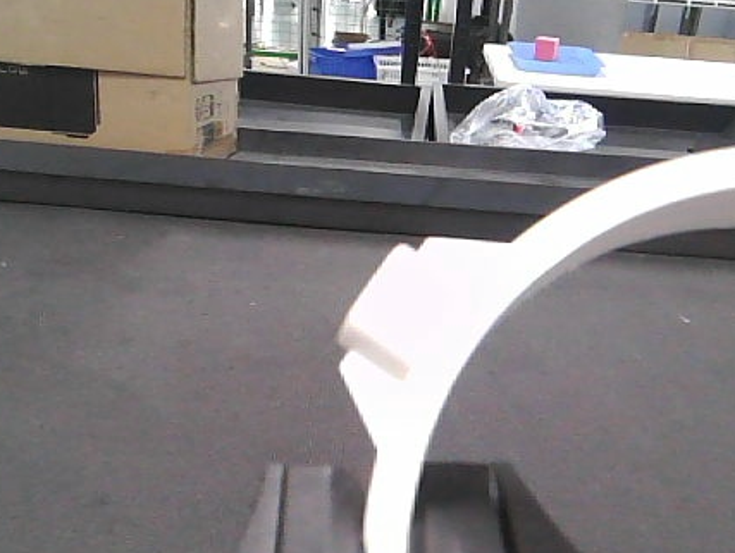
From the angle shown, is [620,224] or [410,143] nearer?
[620,224]

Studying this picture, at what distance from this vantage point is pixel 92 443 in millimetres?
626

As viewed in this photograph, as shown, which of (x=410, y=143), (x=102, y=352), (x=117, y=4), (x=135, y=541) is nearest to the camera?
(x=135, y=541)

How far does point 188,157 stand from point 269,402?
1.380 feet

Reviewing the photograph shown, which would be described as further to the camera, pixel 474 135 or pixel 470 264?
pixel 474 135

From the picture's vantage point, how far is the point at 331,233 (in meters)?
1.023

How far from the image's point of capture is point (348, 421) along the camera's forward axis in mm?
667

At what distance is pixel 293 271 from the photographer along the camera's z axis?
0.916m

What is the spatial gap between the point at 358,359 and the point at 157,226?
35.36 inches

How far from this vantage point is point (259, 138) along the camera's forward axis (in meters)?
1.272

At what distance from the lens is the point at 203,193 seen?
1029 millimetres

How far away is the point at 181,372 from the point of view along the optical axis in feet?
2.359

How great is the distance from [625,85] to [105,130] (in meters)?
1.480

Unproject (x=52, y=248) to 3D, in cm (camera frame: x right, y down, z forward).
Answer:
(-33.5, -2.9, 93.1)

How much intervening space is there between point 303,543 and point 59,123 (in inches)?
40.37

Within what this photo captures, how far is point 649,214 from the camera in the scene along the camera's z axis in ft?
0.407

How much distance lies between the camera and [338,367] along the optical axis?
0.744 m

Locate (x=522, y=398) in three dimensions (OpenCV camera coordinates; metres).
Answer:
(0.129, 0.102, 0.708)

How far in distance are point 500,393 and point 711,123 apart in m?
1.429

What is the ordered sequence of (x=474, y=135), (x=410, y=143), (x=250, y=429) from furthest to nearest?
(x=474, y=135), (x=410, y=143), (x=250, y=429)

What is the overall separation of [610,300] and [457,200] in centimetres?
21.9

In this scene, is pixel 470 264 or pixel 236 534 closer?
pixel 470 264

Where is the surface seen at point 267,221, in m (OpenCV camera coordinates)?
(-0.119, -0.066, 1.036)
